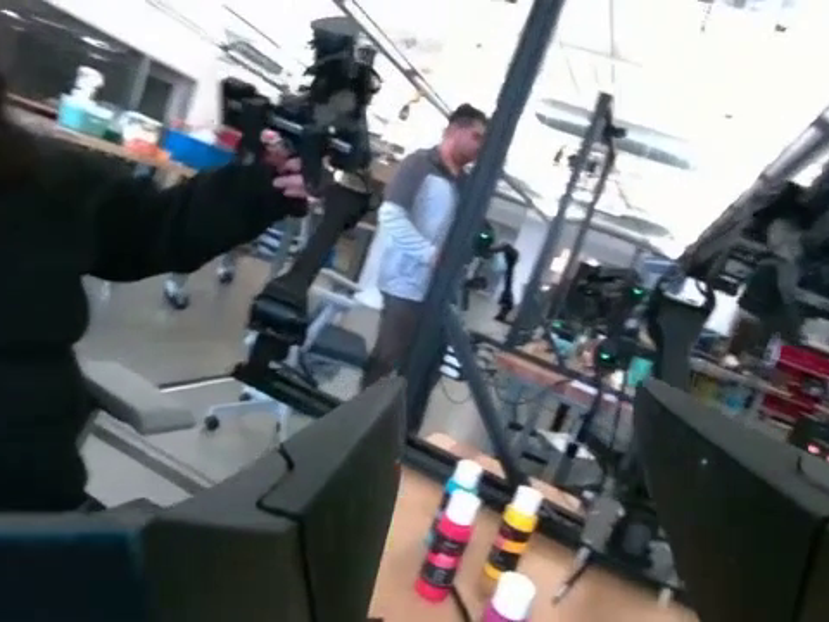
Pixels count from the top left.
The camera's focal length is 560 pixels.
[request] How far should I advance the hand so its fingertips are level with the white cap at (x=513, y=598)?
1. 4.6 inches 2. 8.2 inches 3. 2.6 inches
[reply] 2.
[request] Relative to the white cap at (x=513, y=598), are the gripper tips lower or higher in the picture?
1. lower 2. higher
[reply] 2.
